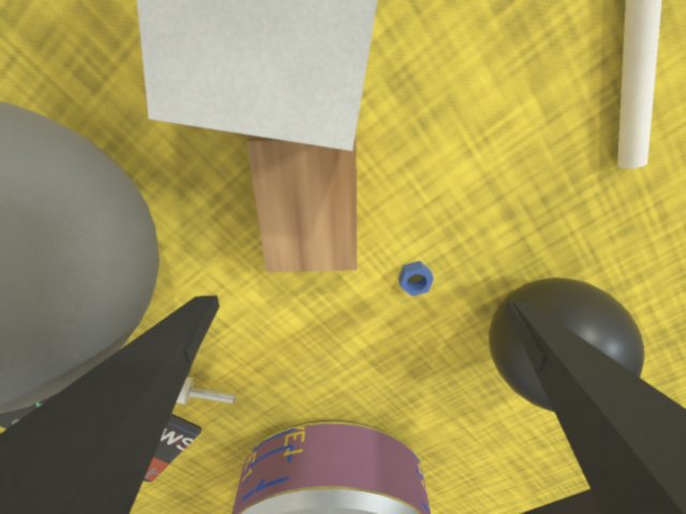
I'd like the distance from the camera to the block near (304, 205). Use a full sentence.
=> The depth of the block near (304, 205) is 96 mm.
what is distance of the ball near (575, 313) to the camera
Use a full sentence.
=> Looking through the camera, the ball near (575, 313) is about 95 mm away.
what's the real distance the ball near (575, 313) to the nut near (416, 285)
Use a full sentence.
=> The ball near (575, 313) and the nut near (416, 285) sit about 45 mm from each other.
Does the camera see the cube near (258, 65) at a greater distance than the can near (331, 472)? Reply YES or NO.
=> NO
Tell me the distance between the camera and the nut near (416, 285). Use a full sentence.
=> The nut near (416, 285) is at a depth of 122 mm.
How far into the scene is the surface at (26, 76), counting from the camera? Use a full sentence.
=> The surface at (26, 76) appears at a camera distance of 93 mm.
